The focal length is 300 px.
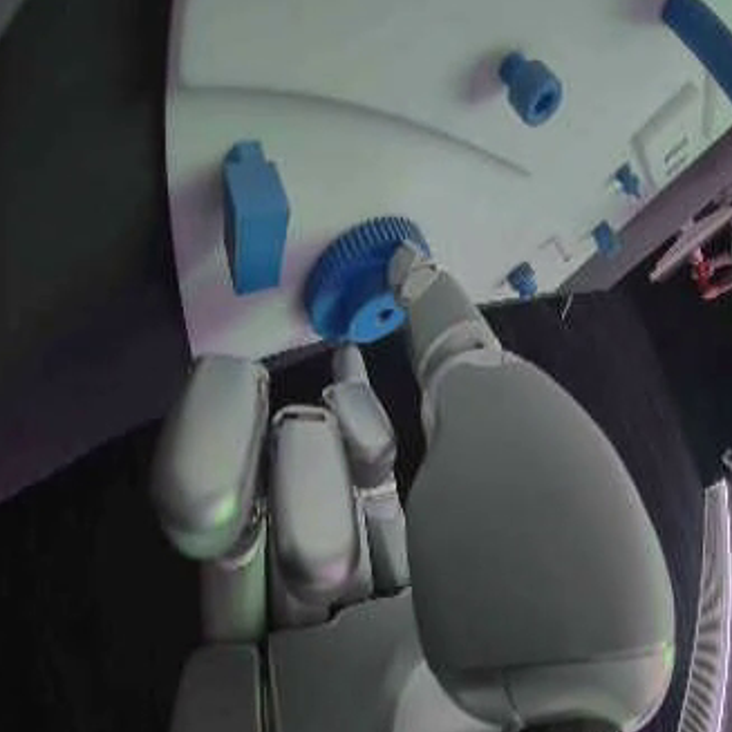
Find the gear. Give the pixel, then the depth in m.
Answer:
(359, 283), 0.118 m

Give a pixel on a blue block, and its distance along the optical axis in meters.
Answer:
[251,216], 0.058 meters

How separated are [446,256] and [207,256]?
0.393 ft

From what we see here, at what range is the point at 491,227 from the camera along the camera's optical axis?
0.155 m

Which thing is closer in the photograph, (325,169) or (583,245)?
(325,169)

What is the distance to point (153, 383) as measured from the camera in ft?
0.416

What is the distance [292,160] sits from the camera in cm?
7.8

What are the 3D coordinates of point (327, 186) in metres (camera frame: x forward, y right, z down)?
(0.092, -0.013, -0.046)

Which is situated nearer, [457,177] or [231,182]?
[231,182]

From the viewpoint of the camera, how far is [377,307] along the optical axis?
0.125m

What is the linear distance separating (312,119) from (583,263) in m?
0.361

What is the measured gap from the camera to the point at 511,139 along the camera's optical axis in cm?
8.9

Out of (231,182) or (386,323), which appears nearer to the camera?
(231,182)

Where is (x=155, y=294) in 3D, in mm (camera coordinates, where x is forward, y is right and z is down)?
(95, -75, -22)

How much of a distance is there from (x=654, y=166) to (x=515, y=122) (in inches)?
7.14

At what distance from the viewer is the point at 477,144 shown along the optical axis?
8.6 cm

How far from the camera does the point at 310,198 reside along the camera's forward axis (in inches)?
3.65

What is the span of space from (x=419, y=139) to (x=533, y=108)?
3.7 centimetres

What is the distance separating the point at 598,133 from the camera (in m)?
0.109
